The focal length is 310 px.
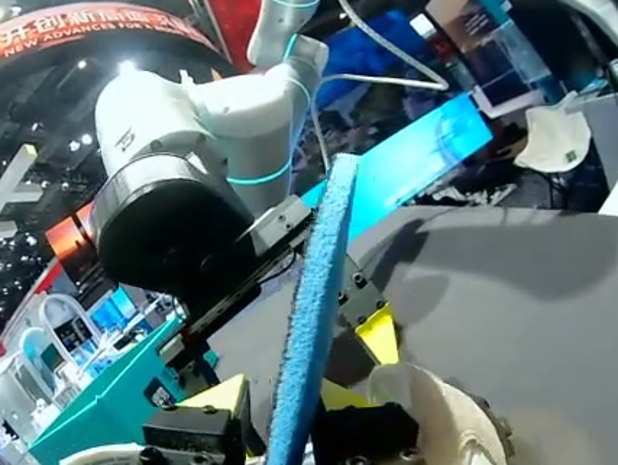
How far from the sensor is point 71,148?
15.340ft

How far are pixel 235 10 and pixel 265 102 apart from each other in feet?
18.734

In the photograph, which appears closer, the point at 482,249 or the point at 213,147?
the point at 213,147

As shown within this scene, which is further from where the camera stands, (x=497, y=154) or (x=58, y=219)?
(x=58, y=219)

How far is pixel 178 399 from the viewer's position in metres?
0.412

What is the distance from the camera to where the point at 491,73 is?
3.640 m

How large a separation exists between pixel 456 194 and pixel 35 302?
6454mm

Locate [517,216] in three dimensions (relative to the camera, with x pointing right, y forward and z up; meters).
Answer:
(0.296, 0.363, 0.031)

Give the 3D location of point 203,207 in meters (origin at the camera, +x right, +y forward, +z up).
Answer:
(-0.049, 0.138, 0.012)

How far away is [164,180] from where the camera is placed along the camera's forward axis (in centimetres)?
12.0

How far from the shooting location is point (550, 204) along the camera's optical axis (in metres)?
1.622

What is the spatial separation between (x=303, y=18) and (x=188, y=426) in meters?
0.579

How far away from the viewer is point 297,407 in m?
0.065

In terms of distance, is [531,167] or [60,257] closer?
[531,167]

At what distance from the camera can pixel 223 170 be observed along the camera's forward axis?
23.9 cm

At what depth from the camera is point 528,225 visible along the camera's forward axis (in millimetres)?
323

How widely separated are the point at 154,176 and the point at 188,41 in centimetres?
574.1
